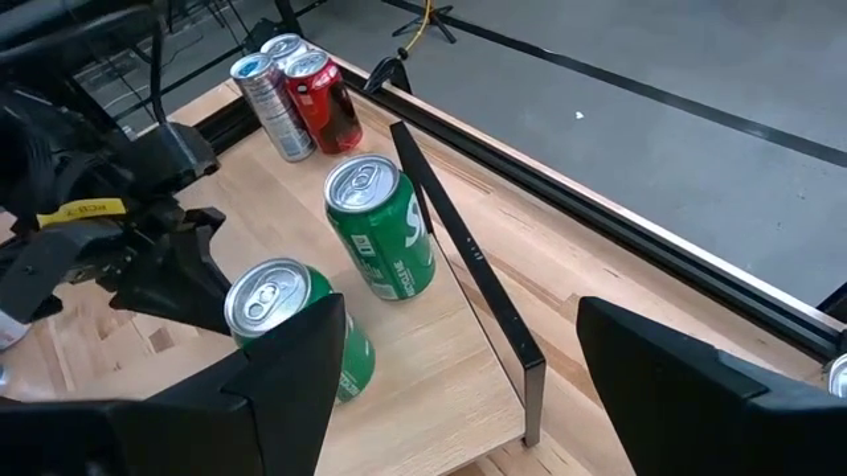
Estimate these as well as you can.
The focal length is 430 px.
**Question:** Can you see if the green can at (375, 217) is left of the fingertips?
**Answer:** yes

**Question:** What's the remaining forward stroke to the green can at (375, 217), in mm?
**Answer:** Roughly 182 millimetres ahead of the tips.

